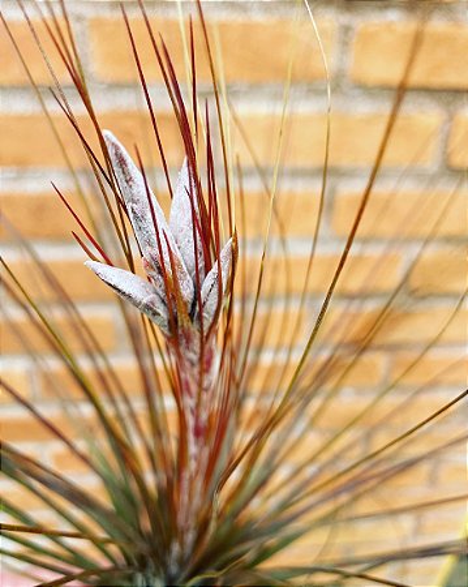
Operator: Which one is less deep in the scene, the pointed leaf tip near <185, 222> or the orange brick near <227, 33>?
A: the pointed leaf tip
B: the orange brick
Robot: A
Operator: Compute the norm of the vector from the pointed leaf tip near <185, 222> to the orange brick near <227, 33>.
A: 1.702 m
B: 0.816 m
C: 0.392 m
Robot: C
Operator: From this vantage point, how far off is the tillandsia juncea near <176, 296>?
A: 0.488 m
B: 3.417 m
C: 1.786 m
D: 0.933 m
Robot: A
